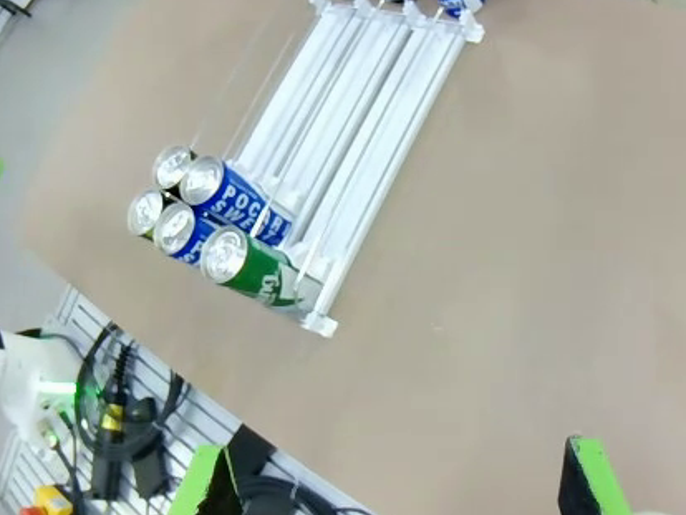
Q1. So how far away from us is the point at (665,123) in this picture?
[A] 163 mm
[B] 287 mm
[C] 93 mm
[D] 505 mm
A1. [D] 505 mm

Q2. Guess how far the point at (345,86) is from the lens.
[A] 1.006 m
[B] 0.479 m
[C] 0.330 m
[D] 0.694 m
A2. [D] 0.694 m

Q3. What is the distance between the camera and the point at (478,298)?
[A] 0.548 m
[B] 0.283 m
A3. [A] 0.548 m

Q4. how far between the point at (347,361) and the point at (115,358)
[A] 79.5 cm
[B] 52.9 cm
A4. [B] 52.9 cm

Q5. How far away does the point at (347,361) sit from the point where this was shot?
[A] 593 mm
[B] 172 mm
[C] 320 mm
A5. [A] 593 mm

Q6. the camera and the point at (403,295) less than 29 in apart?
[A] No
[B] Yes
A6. [B] Yes

